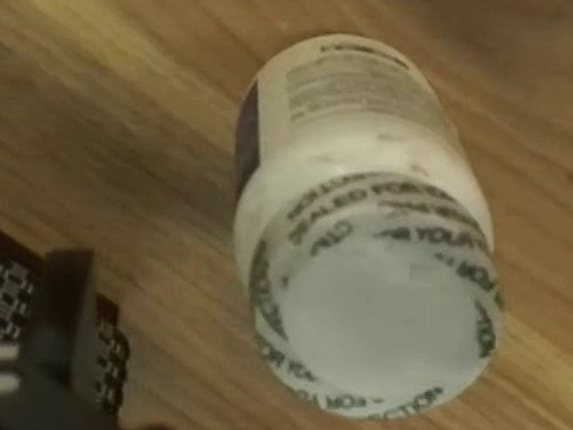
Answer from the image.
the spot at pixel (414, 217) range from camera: 156 millimeters
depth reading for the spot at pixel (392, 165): 167 millimeters
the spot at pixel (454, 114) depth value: 236 millimeters
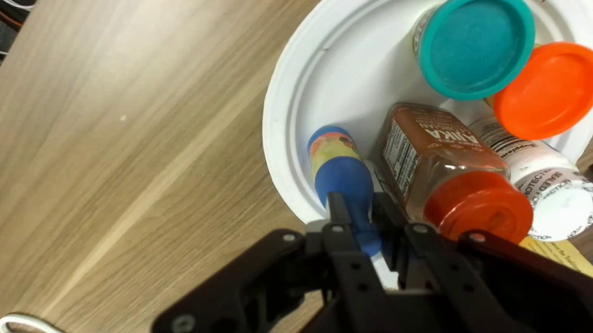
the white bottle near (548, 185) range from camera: 170 millimeters
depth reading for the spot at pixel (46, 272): 312 millimeters
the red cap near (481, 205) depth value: 144 millimeters
